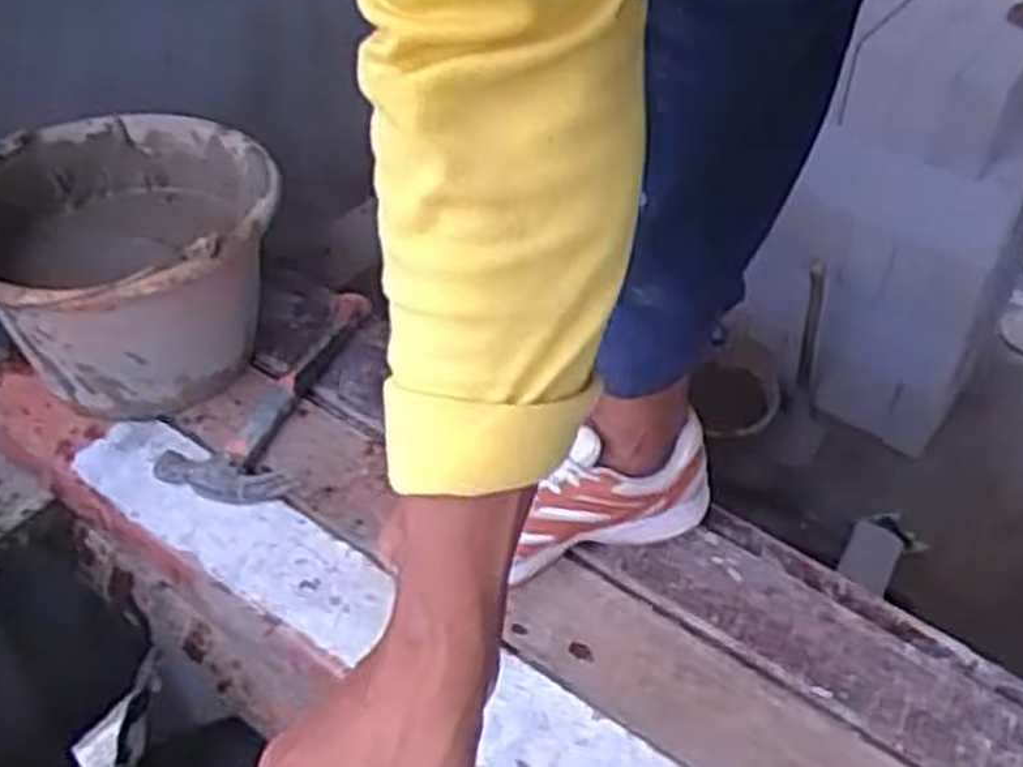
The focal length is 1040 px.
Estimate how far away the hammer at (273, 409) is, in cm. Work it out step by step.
Opposite edges: (167, 483), (370, 301)
Actual span across the view ≈ 26.0 cm
Span in the image = √((370 − 167)² + (483 − 301)²) = 273 px
Distance = focal length × actual span ÷ span in the image = 1040 × 26.0 ÷ 273 = 99.0 cm
